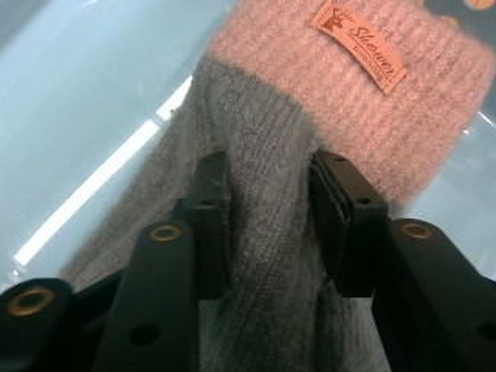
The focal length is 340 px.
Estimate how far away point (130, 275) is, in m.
0.060
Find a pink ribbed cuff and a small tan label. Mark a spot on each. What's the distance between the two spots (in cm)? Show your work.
Pink ribbed cuff: at (377, 99), depth ≈ 10.1 cm
Small tan label: at (360, 36), depth ≈ 10.0 cm
Offset in the image plane ≈ 2.0 cm
Depth offset = 10.1 − 10.0 = 0.1 cm
Total distance = √(offset in the image plane² + depth offset²) = √(2.0² + 0.1²) = 2.0 cm
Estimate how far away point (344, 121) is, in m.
0.100
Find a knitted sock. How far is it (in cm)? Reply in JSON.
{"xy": [262, 256], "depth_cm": 8.8}
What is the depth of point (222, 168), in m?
0.094
